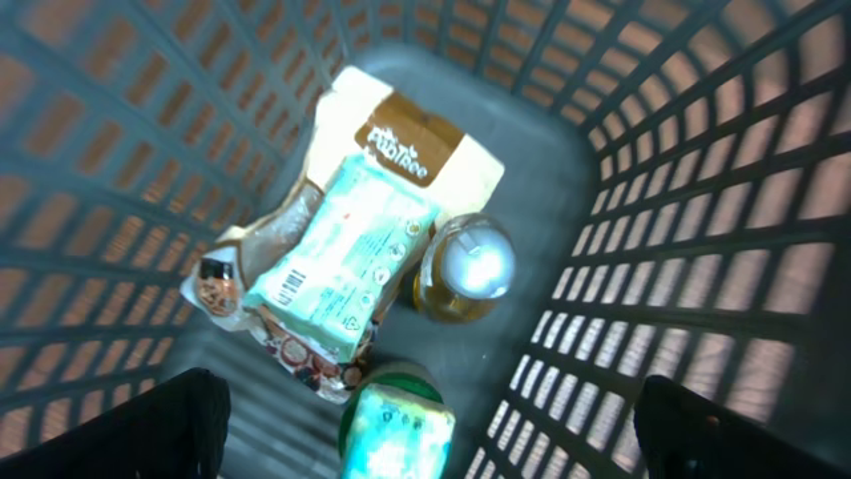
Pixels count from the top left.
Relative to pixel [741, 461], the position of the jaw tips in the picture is higher.
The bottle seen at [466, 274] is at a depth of 17.9 cm.
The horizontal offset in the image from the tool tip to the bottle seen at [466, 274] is 1.7 cm to the right.
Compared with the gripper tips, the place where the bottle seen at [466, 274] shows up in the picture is higher.
